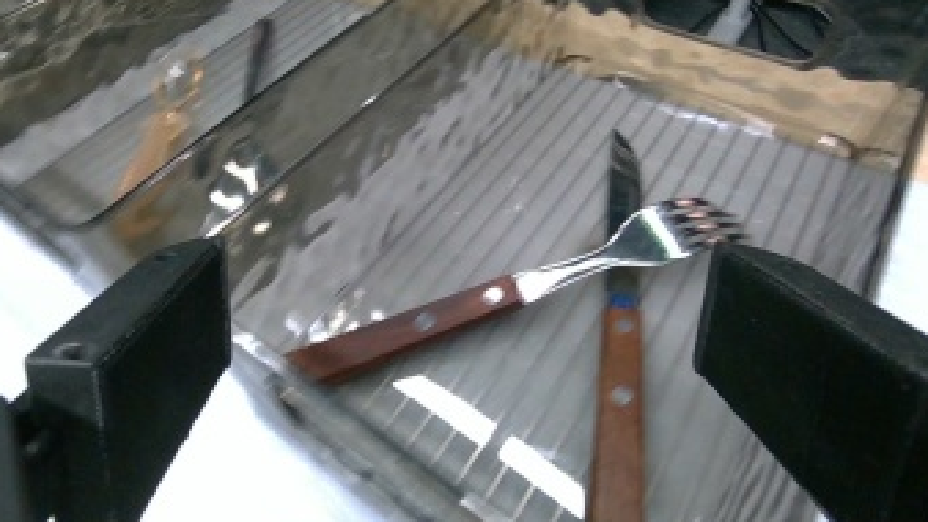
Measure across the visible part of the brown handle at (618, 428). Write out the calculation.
True span ≈ 1.4 cm
Opposite edges: (597, 428), (641, 428)
Span in the image = 641 - 597 = 44 px
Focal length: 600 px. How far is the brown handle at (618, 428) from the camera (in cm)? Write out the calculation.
Distance from the camera = focal length · true span / span in the image = 600 · 1.4 / 44 = 19.1 cm
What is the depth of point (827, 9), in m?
0.251
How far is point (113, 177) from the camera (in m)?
0.305
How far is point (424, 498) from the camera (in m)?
0.133
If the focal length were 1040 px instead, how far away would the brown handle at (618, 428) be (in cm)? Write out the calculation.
Distance from the camera = focal length · true span / span in the image = 1040 · 1.4 / 44 = 33.1 cm
